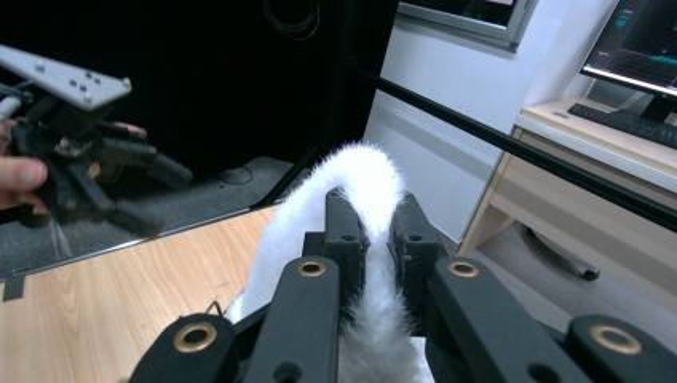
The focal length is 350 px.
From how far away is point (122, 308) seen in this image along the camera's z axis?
483 mm

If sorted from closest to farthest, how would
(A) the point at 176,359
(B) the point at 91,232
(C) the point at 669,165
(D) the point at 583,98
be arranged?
1. (A) the point at 176,359
2. (C) the point at 669,165
3. (B) the point at 91,232
4. (D) the point at 583,98

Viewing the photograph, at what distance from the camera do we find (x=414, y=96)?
124.4 centimetres

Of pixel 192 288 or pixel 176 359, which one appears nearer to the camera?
pixel 176 359

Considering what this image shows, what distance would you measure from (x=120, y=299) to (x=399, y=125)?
4.677ft

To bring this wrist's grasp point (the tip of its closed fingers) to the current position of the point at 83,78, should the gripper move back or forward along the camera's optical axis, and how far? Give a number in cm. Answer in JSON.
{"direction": "forward", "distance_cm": 15.8}

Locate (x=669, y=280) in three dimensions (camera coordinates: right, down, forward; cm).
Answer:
(105.0, 28.2, 109.3)

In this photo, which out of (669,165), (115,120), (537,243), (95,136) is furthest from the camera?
(537,243)

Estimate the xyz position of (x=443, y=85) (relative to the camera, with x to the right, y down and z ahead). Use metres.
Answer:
(0.443, -0.445, 1.457)

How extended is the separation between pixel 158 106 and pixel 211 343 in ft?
4.988

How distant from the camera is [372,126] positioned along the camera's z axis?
1.835m

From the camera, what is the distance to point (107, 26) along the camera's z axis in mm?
1114

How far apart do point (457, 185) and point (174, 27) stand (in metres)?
1.284

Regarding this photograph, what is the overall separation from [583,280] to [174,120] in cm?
199.4

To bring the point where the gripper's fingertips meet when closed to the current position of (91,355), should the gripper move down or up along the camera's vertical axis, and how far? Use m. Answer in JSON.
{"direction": "down", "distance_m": 0.195}

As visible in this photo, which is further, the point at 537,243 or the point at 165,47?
the point at 537,243

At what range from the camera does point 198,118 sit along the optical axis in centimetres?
150.3

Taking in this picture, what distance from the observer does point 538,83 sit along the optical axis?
123.5 cm

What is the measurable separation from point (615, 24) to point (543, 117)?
46.3 cm

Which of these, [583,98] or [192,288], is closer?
[192,288]

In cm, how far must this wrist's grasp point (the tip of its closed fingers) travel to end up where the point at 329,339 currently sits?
6.3

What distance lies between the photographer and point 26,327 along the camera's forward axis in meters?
0.439

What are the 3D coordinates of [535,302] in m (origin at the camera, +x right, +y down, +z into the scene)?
(0.838, 0.473, 1.462)

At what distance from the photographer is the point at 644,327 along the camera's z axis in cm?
144.3

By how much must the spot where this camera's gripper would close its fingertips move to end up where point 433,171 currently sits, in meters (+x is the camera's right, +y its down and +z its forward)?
(0.435, -0.097, 1.501)

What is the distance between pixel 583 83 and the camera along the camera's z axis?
5.084 feet
